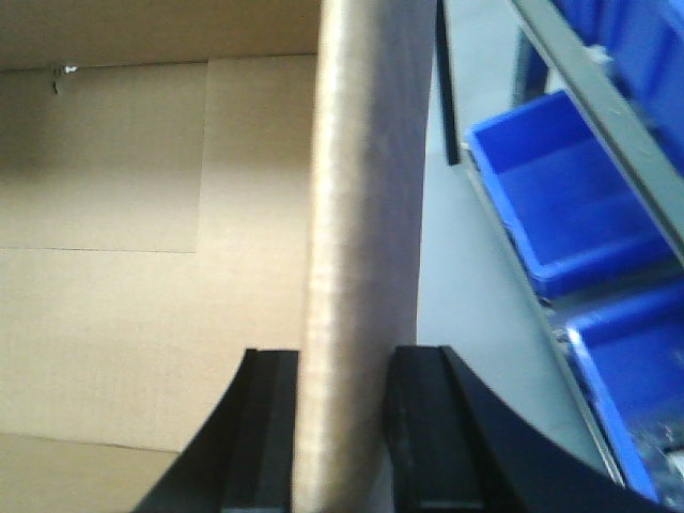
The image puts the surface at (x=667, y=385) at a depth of thirty-five inches.
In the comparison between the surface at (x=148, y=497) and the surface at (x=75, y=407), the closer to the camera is the surface at (x=148, y=497).
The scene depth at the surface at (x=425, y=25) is five inches.
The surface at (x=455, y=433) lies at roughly three inches from the camera.
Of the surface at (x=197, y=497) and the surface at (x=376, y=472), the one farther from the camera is the surface at (x=376, y=472).
